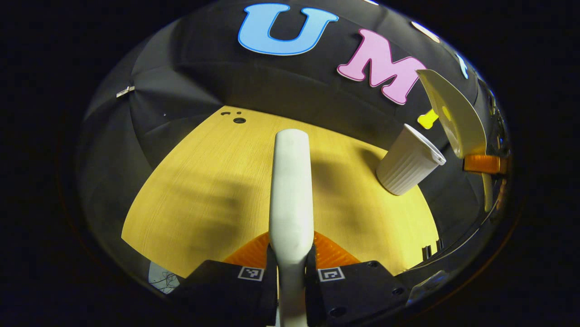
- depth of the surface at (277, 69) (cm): 44.1
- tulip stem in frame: no
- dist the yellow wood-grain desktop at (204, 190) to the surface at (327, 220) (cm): 29.3
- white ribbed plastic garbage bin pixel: (408, 161)
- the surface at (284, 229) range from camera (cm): 10.3
